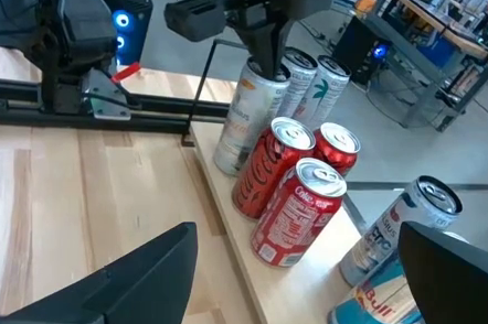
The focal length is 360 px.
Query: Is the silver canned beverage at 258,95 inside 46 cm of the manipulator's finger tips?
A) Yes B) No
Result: A)
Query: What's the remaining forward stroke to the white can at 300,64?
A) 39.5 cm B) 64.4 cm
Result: A)
